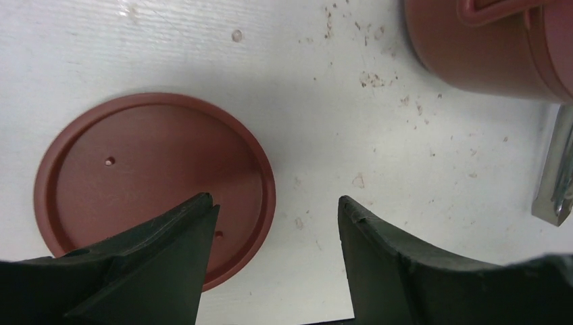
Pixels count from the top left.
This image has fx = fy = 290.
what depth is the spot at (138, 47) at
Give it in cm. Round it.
Its depth is about 17 centimeters.
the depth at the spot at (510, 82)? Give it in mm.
About 152 millimeters.
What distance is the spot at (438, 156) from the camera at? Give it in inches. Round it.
About 10 inches from the camera.
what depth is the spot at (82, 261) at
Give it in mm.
The spot at (82, 261) sits about 60 millimeters away.
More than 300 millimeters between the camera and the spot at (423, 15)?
no
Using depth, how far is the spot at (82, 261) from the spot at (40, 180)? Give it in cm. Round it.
About 15 centimeters, straight-line.
